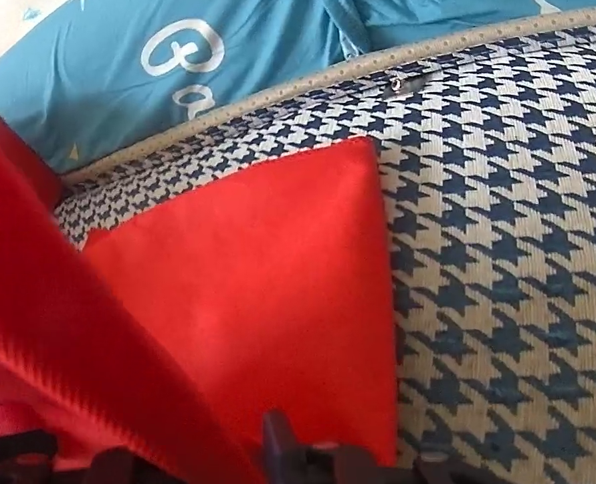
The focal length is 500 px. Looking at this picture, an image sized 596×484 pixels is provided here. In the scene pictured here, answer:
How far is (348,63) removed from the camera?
0.346 metres

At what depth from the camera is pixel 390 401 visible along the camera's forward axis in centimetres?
17.9

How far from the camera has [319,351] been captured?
7.99 inches

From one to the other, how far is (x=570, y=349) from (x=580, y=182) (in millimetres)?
86

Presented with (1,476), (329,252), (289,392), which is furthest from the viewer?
(329,252)

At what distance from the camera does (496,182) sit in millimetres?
235

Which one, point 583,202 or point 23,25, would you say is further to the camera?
point 23,25

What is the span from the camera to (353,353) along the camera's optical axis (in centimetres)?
19.8

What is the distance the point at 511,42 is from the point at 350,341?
0.234 metres

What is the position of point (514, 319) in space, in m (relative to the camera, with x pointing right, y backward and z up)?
(0.088, -0.187, -0.029)

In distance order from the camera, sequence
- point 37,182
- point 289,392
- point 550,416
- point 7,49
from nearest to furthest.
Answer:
1. point 550,416
2. point 289,392
3. point 37,182
4. point 7,49

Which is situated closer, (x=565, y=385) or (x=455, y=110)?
(x=565, y=385)

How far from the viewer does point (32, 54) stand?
17.91 inches

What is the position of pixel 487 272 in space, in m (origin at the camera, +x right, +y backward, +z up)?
(0.083, -0.207, -0.011)

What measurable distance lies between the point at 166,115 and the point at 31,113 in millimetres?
180

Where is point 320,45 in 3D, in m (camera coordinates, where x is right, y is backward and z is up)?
(0.021, -0.364, 0.152)

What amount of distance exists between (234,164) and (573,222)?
24.1 centimetres

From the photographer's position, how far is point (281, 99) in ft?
1.240

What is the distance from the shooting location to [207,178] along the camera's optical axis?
1.222 ft

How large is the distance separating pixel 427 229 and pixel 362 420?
4.06 inches

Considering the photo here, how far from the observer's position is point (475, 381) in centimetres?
17.9

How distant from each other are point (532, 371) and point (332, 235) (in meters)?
0.109
